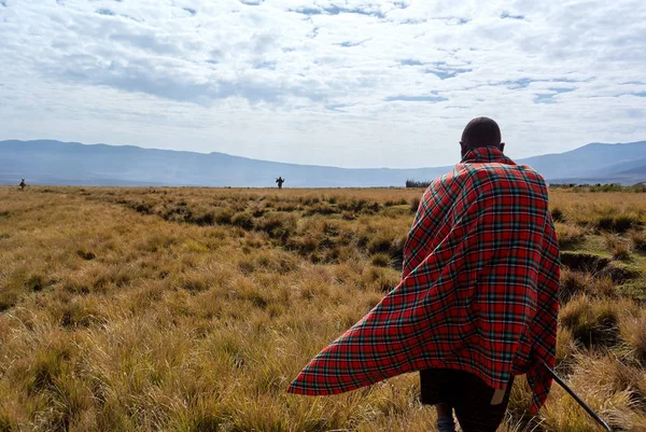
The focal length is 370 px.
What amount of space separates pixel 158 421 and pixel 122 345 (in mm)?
1562

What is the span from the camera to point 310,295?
22.6 ft

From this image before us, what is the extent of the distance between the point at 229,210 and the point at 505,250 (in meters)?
15.8

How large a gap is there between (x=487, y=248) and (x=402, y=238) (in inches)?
306

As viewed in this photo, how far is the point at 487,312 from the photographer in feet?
6.91

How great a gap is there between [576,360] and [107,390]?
16.5 ft

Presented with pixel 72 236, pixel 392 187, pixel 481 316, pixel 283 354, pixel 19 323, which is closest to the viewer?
pixel 481 316

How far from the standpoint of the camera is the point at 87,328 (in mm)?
5195

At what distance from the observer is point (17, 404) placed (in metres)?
3.27

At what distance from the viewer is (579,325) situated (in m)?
4.80

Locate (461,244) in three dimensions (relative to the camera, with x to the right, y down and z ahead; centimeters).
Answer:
(79, 16, 211)

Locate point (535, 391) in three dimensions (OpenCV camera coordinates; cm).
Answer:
(150, 123, 258)

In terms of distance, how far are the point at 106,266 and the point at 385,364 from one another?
8.71 m

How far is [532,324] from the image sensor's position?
249 cm

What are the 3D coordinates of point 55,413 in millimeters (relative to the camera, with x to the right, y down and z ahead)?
(-2454, 1807, 3369)

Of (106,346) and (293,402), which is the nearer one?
(293,402)

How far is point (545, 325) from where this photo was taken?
96.5 inches

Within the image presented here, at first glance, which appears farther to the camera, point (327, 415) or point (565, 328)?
point (565, 328)

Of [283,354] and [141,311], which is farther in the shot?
[141,311]

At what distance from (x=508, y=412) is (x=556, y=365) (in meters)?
1.21

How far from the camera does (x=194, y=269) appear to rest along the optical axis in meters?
8.73

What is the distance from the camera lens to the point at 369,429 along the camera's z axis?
3.01 m

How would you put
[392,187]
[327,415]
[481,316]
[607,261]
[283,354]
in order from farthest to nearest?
[392,187]
[607,261]
[283,354]
[327,415]
[481,316]
